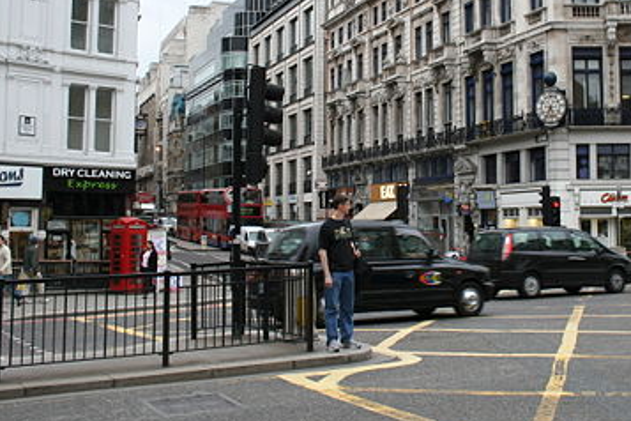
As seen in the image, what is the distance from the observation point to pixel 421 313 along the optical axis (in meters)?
17.2

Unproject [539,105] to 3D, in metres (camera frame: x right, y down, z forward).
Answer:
(10.29, -4.80, 38.54)

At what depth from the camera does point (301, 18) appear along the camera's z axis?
75.8 metres

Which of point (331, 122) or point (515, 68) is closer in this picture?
point (515, 68)

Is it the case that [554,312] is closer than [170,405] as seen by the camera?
No

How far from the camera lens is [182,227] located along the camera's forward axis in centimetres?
6645

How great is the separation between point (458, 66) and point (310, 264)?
38201 millimetres

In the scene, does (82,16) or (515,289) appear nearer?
(515,289)

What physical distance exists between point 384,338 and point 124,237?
16.2 m

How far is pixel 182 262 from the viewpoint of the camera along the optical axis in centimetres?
4012

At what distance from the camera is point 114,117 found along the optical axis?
30758mm

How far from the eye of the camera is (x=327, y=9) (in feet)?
232

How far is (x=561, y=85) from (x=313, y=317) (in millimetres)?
30580

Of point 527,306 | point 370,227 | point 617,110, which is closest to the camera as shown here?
point 370,227

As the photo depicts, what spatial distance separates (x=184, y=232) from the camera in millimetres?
65893

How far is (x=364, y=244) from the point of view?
51.6 feet

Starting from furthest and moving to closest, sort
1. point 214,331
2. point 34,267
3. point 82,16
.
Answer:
point 82,16
point 34,267
point 214,331

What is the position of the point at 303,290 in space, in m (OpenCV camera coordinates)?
(-0.15, 1.03, 11.35)

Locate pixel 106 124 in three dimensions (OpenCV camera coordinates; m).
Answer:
(-7.19, -3.01, 30.74)

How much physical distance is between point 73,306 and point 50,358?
0.63 meters

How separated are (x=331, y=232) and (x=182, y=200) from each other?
5586 cm

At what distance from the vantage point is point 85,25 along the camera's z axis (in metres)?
30.2

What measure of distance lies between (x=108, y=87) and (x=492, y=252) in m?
15.4
